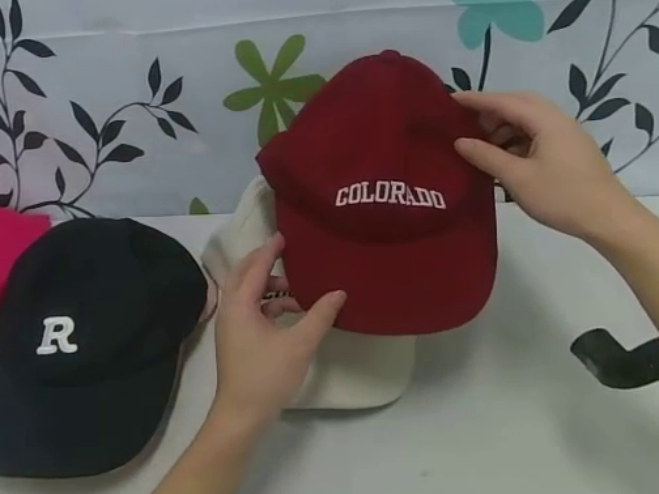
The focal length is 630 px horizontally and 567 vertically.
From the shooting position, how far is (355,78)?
1.511 ft

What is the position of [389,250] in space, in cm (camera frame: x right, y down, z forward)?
(4.1, 0.0, 46.6)

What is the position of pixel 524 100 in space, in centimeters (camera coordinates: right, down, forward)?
(12.9, -11.1, 43.6)

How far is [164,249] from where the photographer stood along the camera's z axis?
1.870 feet

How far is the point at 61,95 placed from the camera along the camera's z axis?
0.565 metres

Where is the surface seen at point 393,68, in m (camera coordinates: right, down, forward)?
(0.047, -0.148, 0.464)

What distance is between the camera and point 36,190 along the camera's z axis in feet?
2.179

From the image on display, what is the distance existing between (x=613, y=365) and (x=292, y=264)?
0.709ft

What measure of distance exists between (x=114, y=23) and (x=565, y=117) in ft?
1.232

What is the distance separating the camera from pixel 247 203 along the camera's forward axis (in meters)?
0.573

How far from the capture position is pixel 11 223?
26.17 inches

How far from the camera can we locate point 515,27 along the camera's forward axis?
56.5 centimetres

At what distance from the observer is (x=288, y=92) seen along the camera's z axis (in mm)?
586

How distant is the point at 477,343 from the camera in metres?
0.583
